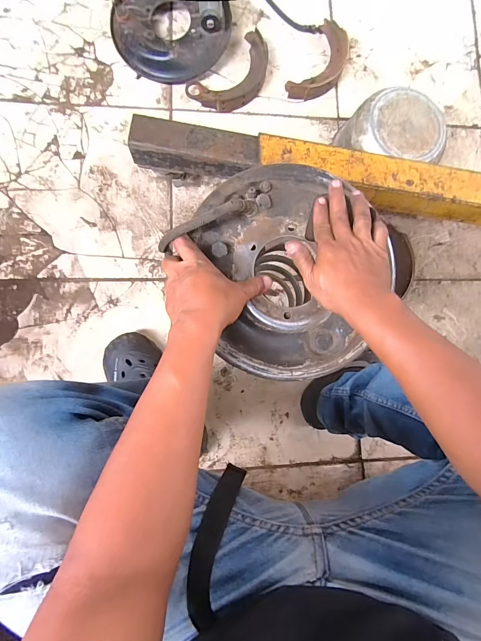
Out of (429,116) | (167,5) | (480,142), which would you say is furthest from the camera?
(480,142)

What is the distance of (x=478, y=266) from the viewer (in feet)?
2.596

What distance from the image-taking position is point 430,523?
32.6 centimetres

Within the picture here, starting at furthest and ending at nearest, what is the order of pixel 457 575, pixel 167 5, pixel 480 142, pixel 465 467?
pixel 480 142, pixel 167 5, pixel 457 575, pixel 465 467

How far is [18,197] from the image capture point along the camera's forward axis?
26.79 inches

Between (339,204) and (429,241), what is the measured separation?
0.519 meters

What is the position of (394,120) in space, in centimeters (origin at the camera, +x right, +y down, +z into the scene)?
(31.4, -40.9, 65.7)

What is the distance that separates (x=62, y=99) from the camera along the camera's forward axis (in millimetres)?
714

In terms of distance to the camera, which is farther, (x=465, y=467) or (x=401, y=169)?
(x=401, y=169)

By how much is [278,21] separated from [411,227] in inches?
23.27

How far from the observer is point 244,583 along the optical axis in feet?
1.007

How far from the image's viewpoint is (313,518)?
0.370 m

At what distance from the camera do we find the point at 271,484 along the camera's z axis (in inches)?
26.46

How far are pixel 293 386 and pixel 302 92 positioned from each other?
683 millimetres

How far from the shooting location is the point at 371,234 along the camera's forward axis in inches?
14.87

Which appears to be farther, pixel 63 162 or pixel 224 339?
pixel 63 162

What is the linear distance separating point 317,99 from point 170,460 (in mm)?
857

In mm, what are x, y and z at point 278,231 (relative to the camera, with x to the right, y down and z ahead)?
(48, -115, 412)

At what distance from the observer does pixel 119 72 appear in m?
0.728

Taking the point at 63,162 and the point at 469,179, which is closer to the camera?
the point at 469,179

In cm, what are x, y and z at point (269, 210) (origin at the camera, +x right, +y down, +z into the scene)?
(3.8, -14.3, 41.5)

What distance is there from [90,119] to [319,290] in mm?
686

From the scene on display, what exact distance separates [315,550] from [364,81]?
970 mm
